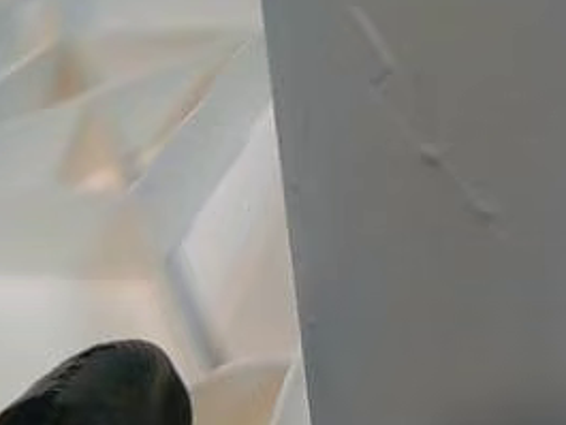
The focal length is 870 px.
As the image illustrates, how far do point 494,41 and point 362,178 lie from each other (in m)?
0.012

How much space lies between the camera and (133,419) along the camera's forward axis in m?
0.082

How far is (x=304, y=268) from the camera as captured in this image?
6.4cm

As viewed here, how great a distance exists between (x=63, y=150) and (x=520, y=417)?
0.310 meters

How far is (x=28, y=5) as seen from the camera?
48.6cm

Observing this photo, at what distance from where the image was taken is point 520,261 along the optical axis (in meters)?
0.055

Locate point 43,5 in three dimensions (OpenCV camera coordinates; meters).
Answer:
(-0.133, -0.116, 0.491)

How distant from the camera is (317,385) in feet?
0.223

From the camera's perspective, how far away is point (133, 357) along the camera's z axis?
0.314ft

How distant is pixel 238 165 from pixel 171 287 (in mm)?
91

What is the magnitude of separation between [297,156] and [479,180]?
0.51 inches

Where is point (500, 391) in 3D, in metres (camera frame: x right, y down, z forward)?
(0.015, 0.012, 0.059)

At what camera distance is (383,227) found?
5.7 centimetres

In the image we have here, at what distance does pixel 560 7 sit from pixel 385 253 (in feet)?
0.062

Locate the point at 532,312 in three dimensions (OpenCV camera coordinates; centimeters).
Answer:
(1.7, 0.7, 5.6)

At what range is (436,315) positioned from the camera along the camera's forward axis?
0.190ft

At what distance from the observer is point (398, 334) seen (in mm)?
60
